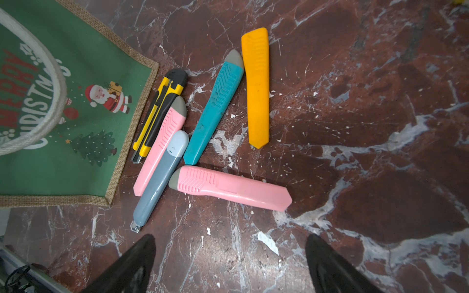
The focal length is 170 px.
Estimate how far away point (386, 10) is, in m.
0.169
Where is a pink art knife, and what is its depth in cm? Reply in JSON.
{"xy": [234, 188], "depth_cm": 19.2}
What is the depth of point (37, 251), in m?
0.368
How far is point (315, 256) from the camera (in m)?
0.084
